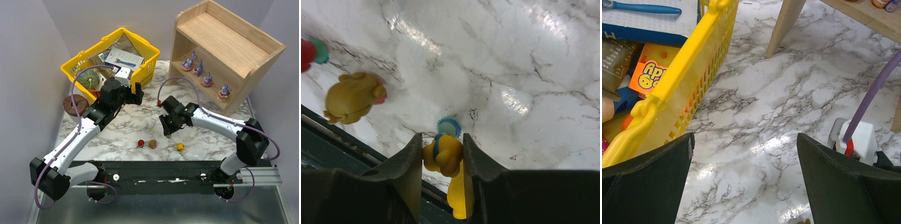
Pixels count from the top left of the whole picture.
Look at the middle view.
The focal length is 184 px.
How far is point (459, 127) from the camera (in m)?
0.167
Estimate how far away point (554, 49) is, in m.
0.142
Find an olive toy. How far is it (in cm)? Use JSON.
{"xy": [351, 97], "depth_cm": 14.7}
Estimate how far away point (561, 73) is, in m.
0.150
